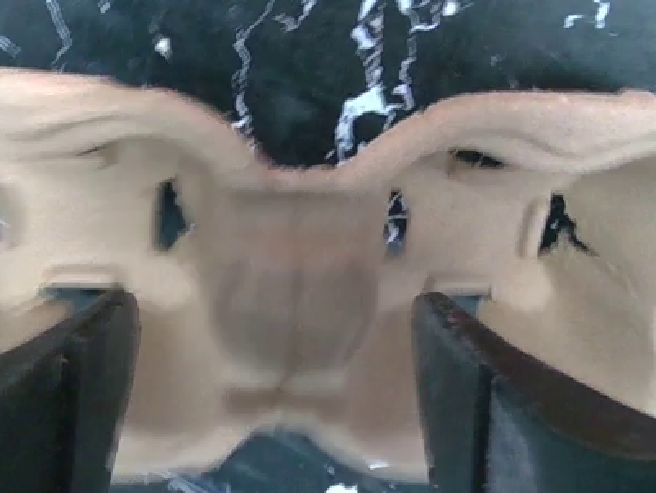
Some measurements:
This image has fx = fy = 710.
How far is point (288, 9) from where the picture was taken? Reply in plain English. It's 22.7 cm away.
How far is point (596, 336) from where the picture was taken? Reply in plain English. It's 17.6 cm away.
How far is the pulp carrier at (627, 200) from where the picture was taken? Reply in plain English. It's 16.7 cm away.
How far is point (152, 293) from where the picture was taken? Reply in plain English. It's 16.1 cm away.
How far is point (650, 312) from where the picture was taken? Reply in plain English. It's 16.4 cm away.
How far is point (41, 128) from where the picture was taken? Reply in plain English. It's 12.6 cm away.
